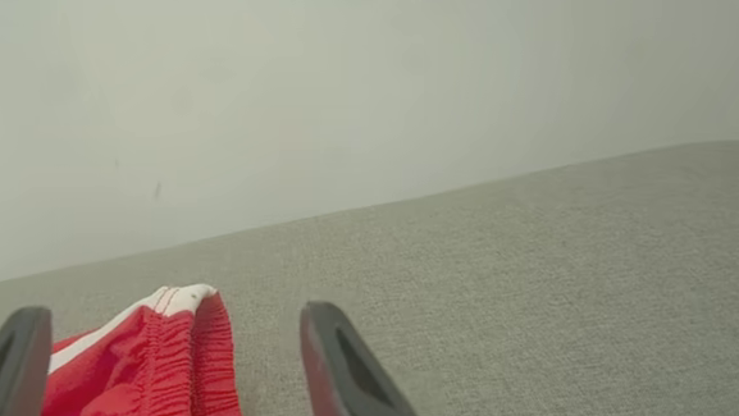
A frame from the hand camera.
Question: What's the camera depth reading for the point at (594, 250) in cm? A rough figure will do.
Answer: Maybe 38cm.

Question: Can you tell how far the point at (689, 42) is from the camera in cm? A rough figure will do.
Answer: 66cm or so.

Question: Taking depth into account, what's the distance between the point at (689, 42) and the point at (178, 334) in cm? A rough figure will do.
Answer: 59cm

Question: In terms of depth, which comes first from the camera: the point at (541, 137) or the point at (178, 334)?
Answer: the point at (178, 334)

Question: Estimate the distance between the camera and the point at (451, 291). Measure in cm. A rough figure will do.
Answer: 35cm from the camera.

